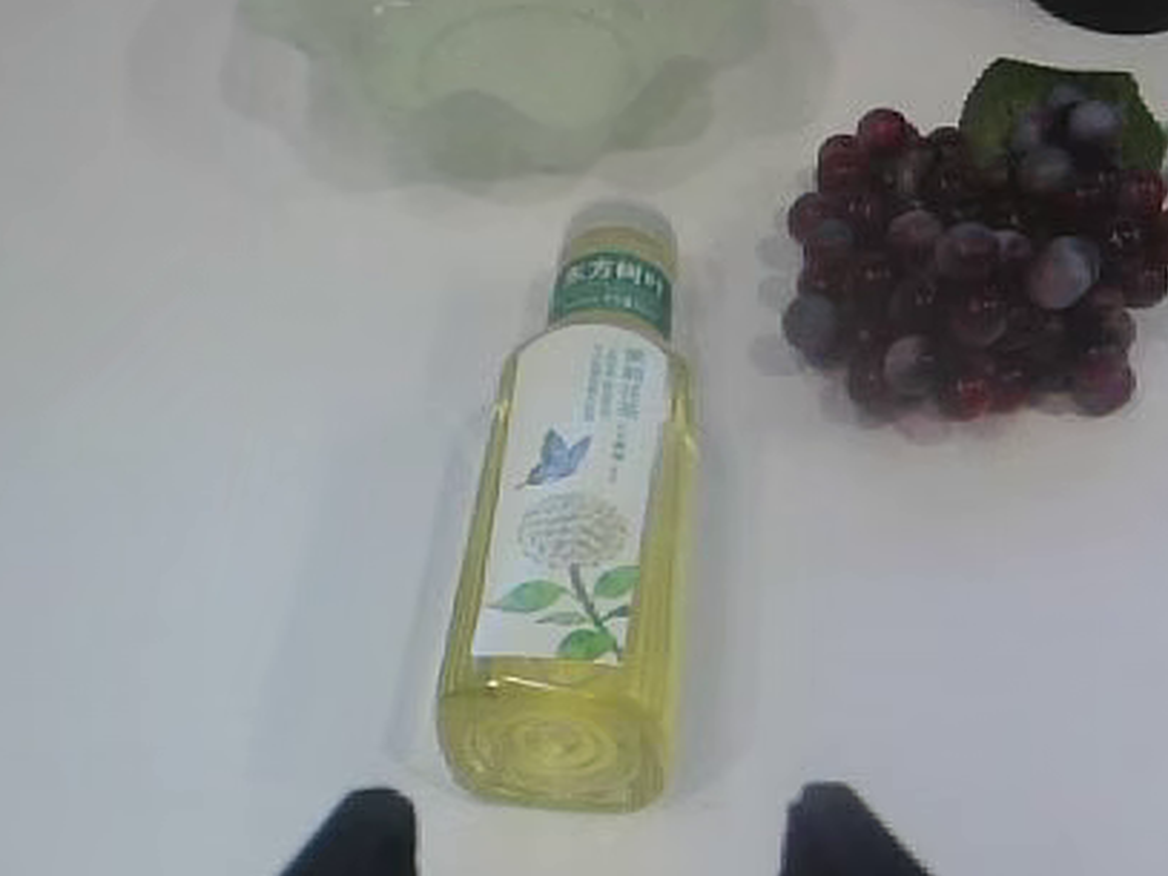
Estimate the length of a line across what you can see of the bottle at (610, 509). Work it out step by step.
Actual span ≈ 6.2 cm
Edges: (473, 498), (693, 517)
Span in the image = sqrt((693 - 473)^2 + (517 - 498)^2) = 221 px
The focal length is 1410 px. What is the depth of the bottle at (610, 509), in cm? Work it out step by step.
Depth = focal length * actual span / span in the image = 1410 * 6.2 / 221 = 39.6 cm
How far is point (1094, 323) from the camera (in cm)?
45.1
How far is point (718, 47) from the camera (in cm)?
58.2
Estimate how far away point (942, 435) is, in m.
0.47
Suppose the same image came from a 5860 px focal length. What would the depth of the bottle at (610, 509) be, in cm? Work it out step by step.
Depth = focal length * actual span / span in the image = 5860 * 6.2 / 221 = 164.4 cm
